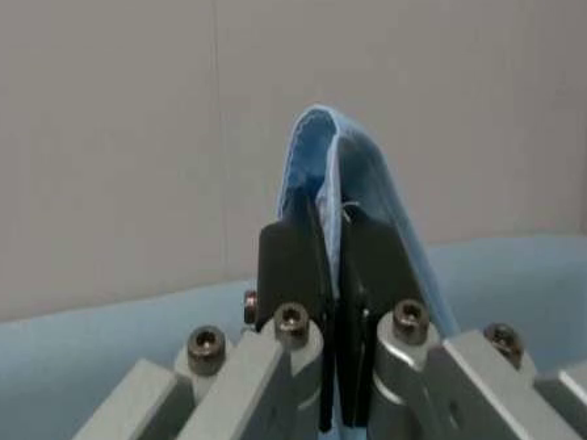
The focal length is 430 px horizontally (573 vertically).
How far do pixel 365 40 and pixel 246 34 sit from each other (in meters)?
0.175

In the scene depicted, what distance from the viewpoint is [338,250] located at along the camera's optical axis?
125 millimetres

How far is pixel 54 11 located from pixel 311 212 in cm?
48.2

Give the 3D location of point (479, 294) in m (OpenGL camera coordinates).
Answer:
(0.298, -0.090, -0.690)

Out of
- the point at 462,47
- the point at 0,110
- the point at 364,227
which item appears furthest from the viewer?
the point at 462,47

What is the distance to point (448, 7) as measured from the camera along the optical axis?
64.9cm

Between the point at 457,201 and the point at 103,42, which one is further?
the point at 457,201

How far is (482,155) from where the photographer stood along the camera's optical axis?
700 millimetres

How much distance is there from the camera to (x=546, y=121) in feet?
2.401

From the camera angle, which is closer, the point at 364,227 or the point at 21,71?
the point at 364,227

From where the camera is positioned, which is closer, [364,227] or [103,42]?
[364,227]

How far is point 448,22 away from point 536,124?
0.215m

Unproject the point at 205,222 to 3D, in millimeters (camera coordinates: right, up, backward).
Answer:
(-121, -3, -577)

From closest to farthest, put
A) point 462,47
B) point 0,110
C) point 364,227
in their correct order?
1. point 364,227
2. point 0,110
3. point 462,47

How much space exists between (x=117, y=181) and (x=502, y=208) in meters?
0.605

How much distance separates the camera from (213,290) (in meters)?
0.578

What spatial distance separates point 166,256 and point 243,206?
11.6 cm

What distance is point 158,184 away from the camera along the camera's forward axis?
550 millimetres

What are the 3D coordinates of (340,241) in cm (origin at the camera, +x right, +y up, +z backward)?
(1.4, -0.5, -12.6)

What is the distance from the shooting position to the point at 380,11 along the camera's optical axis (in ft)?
2.021

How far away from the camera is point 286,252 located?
0.121 metres

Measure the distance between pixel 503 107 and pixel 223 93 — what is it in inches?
17.98

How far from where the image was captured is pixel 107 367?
20.01 inches
